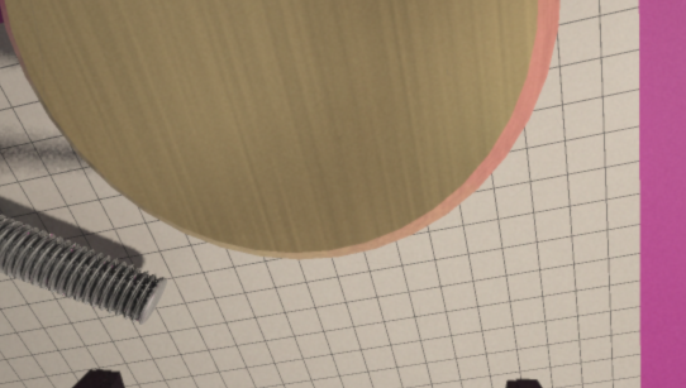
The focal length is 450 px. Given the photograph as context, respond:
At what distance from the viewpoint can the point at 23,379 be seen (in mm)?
258

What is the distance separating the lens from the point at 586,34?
5.95 inches

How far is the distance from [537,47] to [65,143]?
19.3cm

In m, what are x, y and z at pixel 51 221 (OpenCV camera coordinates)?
(-0.125, 0.011, 0.210)

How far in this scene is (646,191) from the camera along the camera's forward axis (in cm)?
17.6

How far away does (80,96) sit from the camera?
2.48 inches

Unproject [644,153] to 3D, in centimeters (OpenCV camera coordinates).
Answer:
(12.0, -1.6, 16.9)

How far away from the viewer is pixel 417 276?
205mm

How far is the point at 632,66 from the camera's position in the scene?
6.07 inches

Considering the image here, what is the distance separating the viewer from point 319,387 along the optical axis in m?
0.242

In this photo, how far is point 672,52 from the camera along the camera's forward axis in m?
0.151

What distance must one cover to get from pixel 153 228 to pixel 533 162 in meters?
0.163

